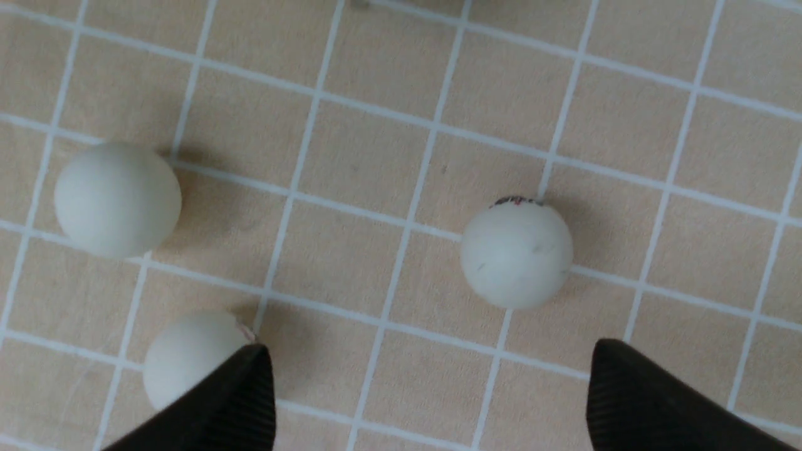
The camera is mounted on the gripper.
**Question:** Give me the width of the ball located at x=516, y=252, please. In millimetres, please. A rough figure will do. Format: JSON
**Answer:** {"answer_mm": 38}

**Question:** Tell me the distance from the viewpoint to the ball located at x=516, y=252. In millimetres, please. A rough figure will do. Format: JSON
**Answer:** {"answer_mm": 188}

